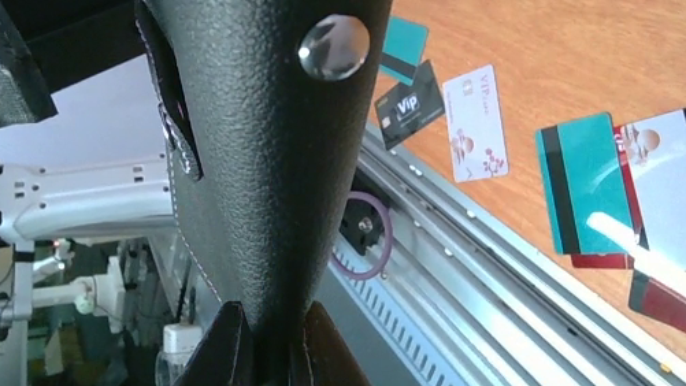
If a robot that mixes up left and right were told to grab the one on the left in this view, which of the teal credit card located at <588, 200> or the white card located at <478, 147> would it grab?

The teal credit card

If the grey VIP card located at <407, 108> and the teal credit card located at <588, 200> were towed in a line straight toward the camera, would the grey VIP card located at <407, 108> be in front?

No

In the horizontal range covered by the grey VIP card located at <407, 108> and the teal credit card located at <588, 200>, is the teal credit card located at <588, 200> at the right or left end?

Right

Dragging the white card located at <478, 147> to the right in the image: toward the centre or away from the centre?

Away from the centre

